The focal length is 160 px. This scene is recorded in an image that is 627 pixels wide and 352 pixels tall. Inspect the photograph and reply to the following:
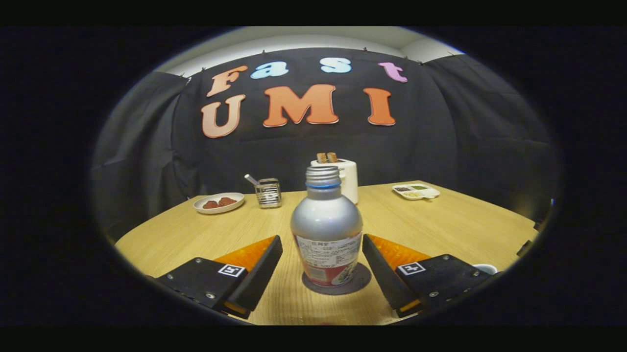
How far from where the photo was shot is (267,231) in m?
0.350

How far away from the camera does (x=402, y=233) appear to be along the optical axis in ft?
0.960

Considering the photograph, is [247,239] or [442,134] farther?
[442,134]

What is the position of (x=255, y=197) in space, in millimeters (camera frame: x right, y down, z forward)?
(-267, 75, 654)

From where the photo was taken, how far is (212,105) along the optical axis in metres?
0.696

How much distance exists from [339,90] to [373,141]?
0.360 m

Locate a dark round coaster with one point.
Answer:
[358,282]

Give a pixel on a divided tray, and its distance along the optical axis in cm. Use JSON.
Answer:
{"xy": [416, 191], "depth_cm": 52.6}

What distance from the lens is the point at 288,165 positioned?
2.605 feet

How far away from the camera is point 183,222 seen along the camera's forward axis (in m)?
0.372

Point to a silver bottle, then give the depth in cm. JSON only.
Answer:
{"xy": [326, 230], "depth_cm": 11.8}

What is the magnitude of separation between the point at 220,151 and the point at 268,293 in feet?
2.816

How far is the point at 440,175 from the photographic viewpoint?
0.804 meters

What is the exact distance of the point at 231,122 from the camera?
72.9 cm

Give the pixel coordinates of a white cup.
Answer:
[486, 268]

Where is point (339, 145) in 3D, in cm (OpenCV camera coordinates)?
(10.9, -21.0, 77.6)

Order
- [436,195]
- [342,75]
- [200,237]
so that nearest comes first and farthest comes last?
[200,237] < [436,195] < [342,75]

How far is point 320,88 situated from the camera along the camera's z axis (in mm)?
700

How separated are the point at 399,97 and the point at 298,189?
0.843m

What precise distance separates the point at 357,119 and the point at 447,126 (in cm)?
63.4

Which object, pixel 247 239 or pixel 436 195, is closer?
pixel 247 239

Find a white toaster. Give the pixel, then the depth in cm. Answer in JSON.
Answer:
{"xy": [349, 178], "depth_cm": 47.5}

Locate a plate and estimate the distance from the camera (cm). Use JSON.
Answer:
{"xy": [219, 202], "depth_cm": 54.3}
